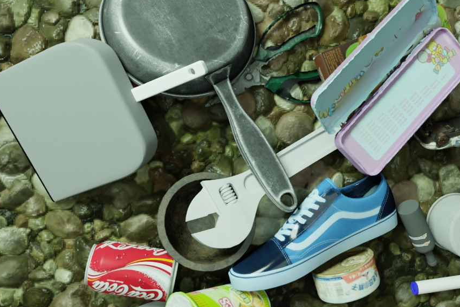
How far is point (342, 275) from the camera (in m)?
0.633
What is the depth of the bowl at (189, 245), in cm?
62.9
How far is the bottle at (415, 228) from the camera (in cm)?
68.7
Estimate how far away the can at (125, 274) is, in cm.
61.9
